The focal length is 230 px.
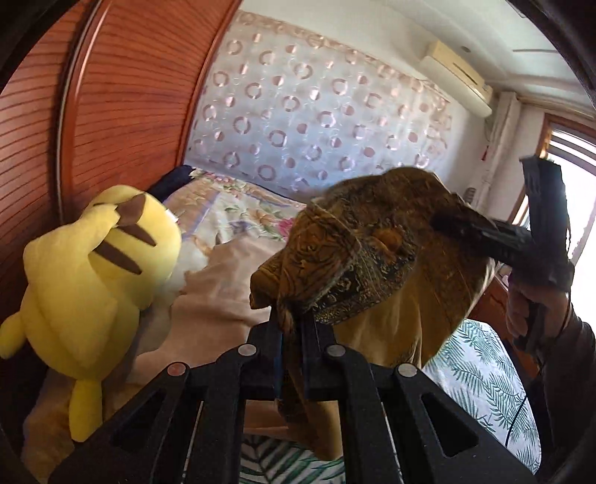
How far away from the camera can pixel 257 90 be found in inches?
58.35

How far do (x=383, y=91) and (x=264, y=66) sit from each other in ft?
3.237

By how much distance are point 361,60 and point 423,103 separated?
65.3 cm

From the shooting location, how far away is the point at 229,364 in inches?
2.65

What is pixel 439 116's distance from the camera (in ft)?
4.927

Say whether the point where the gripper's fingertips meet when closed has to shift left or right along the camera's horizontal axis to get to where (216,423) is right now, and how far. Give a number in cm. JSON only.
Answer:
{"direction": "left", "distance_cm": 1.9}

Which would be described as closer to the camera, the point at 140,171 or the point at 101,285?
the point at 101,285

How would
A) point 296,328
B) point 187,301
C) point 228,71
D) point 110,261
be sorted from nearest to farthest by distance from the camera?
point 296,328
point 187,301
point 110,261
point 228,71

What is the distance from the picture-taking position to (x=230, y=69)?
137.4 centimetres

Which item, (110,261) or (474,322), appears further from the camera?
(474,322)

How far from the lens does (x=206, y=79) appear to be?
2.481 feet

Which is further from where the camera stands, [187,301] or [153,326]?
[153,326]

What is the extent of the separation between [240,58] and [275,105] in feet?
1.778

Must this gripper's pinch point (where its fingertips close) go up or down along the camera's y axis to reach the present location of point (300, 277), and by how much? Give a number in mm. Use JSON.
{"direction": "up", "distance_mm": 24}

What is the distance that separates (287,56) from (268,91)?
352 mm

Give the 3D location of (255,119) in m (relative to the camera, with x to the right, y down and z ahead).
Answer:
(-0.293, -1.057, 1.608)

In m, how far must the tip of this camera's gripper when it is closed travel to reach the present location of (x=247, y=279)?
0.099

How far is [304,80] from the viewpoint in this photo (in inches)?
56.65

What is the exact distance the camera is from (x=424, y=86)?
137.9 centimetres

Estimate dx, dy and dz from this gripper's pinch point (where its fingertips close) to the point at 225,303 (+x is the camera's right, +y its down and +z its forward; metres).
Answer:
(-0.058, 0.011, 0.062)

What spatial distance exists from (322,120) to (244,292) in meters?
1.796

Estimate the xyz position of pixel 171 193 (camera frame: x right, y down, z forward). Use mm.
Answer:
(-456, -220, 767)

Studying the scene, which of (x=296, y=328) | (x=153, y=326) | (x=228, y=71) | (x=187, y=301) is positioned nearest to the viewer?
(x=296, y=328)

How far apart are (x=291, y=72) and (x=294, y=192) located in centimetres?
103.9

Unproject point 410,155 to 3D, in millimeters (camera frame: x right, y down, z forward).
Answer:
(1046, -850, 1716)

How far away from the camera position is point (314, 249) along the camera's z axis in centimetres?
10.1

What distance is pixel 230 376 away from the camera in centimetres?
6.2
